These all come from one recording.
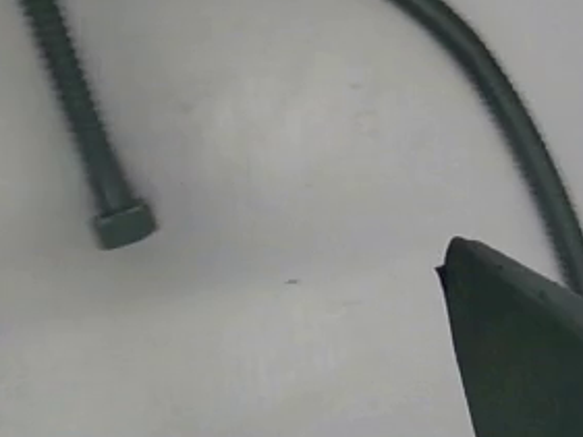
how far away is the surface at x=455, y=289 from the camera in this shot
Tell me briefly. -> That's 15 cm.
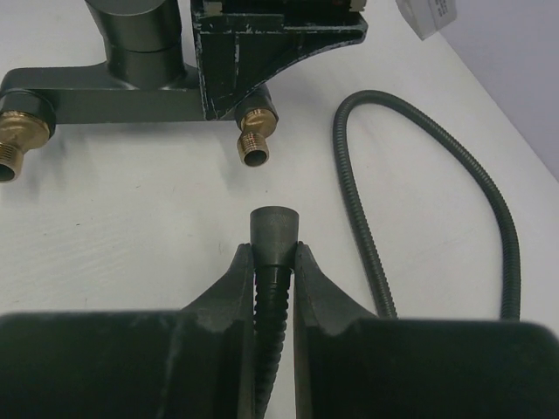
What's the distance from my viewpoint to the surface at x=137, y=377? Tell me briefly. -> I'd say 3 cm.
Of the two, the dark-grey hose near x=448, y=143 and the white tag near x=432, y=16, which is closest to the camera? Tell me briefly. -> That's the white tag.
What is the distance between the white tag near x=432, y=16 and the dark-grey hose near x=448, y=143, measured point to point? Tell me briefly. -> 22 cm or so.
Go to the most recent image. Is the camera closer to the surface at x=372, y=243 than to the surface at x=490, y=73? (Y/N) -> Y
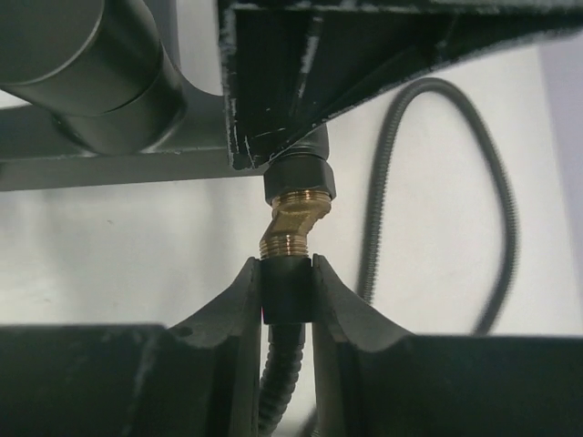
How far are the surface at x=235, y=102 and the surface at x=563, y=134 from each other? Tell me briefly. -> My estimate is 56 cm.
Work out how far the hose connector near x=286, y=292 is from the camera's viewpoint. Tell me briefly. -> Approximately 13 cm.
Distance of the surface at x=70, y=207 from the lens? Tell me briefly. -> 21 cm from the camera.
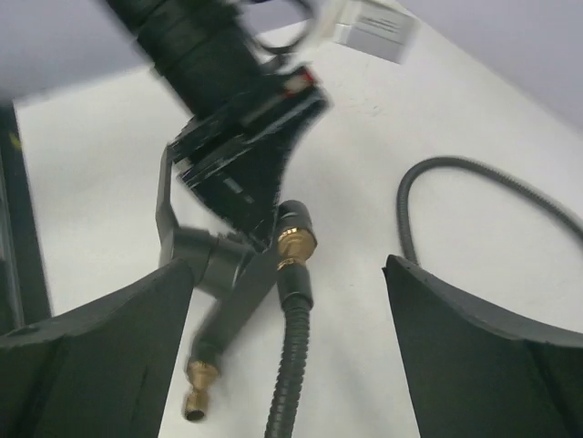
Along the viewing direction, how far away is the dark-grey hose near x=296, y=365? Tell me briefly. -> It's about 19 cm away.
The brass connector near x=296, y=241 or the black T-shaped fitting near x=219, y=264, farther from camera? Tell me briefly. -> The black T-shaped fitting, by depth.
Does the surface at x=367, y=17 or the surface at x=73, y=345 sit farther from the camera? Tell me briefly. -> The surface at x=367, y=17 sits farther back.
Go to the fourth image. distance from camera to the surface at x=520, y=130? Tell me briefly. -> Roughly 50 cm from the viewpoint.
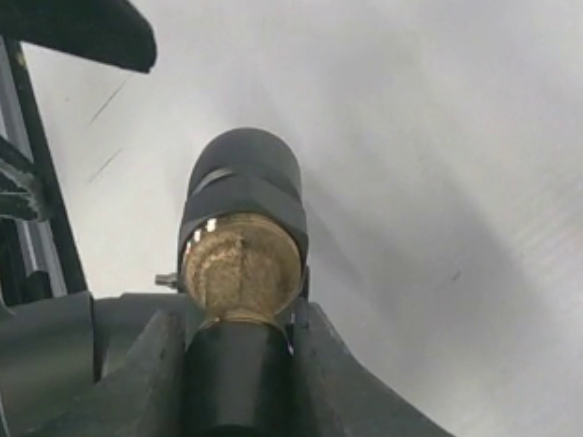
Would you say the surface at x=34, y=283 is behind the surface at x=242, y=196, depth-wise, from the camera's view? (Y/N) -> Y
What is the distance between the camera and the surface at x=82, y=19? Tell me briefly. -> Approximately 18 cm.
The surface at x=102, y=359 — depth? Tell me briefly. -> Depth: 22 cm.
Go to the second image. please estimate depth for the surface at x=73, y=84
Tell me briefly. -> 21 cm.
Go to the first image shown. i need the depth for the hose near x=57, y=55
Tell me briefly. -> About 28 cm from the camera.
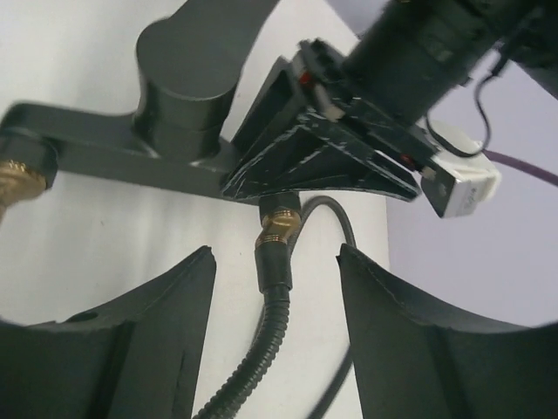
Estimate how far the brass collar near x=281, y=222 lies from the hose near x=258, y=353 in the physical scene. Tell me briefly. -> Roughly 8 cm.
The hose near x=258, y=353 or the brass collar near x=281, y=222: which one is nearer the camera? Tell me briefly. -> The hose is nearer.
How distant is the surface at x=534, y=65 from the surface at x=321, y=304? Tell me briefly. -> Best guess: 37 cm.
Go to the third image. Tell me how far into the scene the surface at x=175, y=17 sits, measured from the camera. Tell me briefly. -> I'd estimate 24 cm.
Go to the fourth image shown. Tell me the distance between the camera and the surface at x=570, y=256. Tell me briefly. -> Looks like 39 cm.
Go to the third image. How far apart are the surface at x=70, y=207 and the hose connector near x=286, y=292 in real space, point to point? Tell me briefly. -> The distance is about 15 cm.
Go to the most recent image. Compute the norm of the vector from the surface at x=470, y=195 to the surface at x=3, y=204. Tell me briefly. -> I'd say 26 cm.
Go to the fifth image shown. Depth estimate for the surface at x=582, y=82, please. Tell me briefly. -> The surface at x=582, y=82 sits about 27 cm away.
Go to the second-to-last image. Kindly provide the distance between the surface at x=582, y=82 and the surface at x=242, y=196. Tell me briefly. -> Close to 17 cm.
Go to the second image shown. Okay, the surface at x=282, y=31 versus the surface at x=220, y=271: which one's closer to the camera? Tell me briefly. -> Should be the surface at x=282, y=31.
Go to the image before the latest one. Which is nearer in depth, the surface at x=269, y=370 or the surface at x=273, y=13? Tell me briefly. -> Closer: the surface at x=269, y=370
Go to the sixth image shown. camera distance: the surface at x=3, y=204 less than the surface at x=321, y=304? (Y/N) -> Y
